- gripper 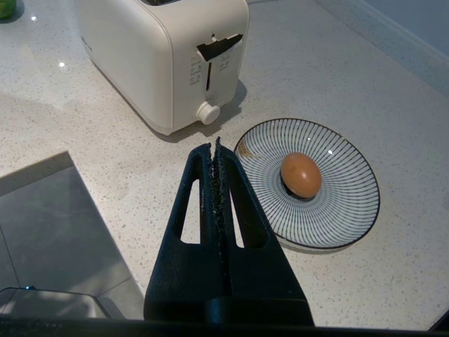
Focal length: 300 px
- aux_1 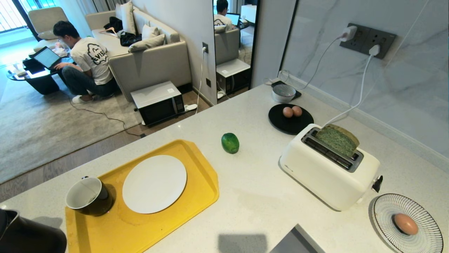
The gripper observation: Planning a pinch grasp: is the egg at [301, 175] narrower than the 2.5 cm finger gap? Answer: Nope
